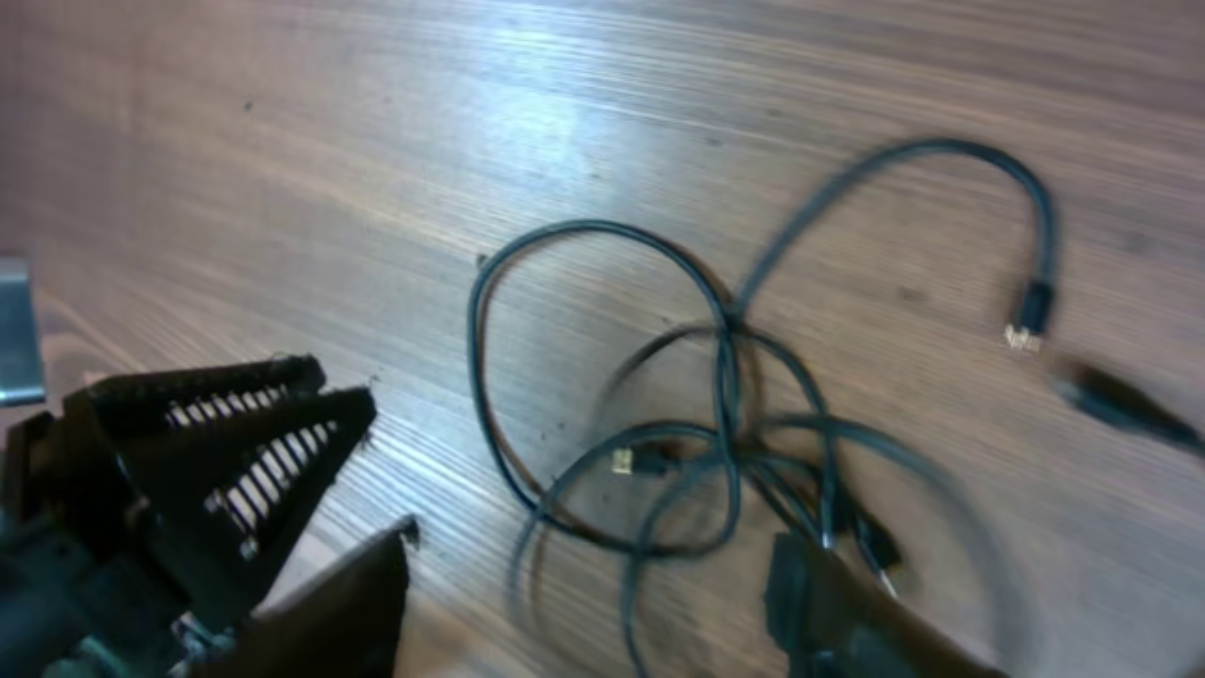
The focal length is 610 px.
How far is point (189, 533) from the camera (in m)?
0.182
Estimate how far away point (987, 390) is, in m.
0.269
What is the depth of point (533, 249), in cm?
34.8
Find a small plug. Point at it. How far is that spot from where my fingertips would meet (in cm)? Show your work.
Where the fingertips would meet: at (594, 562), depth ≈ 9.5 cm
Small plug: at (1027, 328), depth ≈ 25.8 cm
Forward = object depth − fingertip depth = 25.8 − 9.5 = 16.3 cm
Right of the fingertips ≈ 18.4 cm
Down from the fingertips ≈ -3.9 cm
Total distance = √(forward² + right² + down²) = √(16.3² + 18.4² + (-3.9)²) = 24.9 cm
